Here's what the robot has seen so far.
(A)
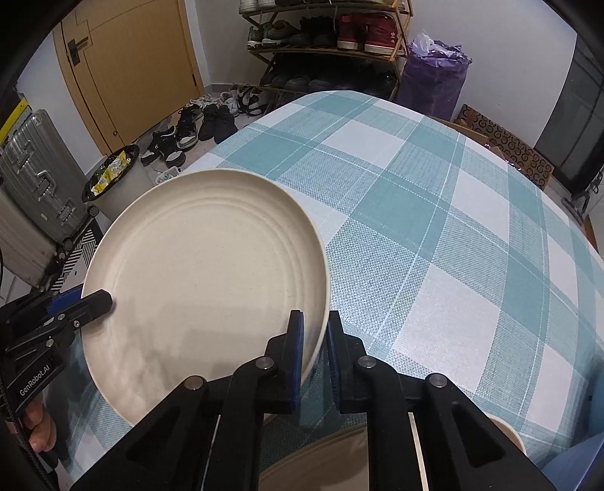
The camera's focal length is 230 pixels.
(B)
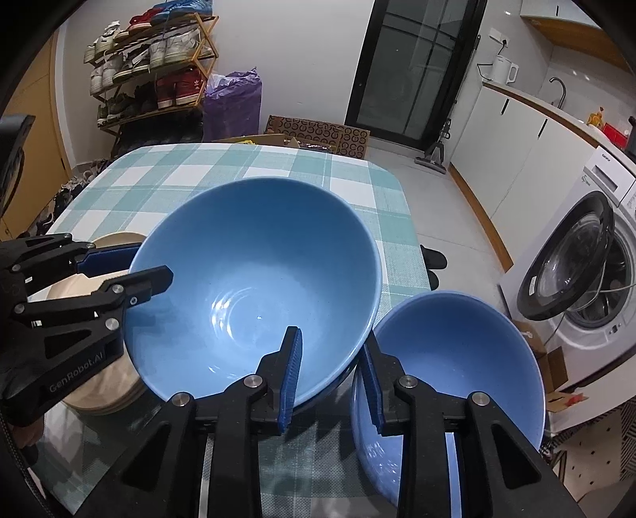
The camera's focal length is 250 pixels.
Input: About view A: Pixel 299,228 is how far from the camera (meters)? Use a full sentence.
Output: Relative to the camera, pixel 299,228 sits at a depth of 0.151 meters.
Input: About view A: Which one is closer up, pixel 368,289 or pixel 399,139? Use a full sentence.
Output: Of pixel 368,289 and pixel 399,139, the camera is closer to pixel 368,289.
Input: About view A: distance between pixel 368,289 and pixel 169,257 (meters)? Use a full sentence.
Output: Taking depth into account, pixel 368,289 and pixel 169,257 are 0.151 meters apart.
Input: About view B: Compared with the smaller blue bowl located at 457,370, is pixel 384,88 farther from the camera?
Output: Yes
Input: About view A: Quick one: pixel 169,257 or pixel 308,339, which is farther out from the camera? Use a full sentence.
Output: Seen from the camera, of pixel 308,339 and pixel 169,257 the further one is pixel 169,257.
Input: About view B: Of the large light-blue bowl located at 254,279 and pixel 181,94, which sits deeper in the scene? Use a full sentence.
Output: Between the large light-blue bowl located at 254,279 and pixel 181,94, the greater distance from the camera belongs to pixel 181,94.
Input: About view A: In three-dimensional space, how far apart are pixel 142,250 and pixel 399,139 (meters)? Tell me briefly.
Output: The estimated distance from pixel 399,139 to pixel 142,250 is 0.300 meters.
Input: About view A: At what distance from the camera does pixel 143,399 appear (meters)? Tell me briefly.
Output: The camera is separated from pixel 143,399 by 0.106 meters.
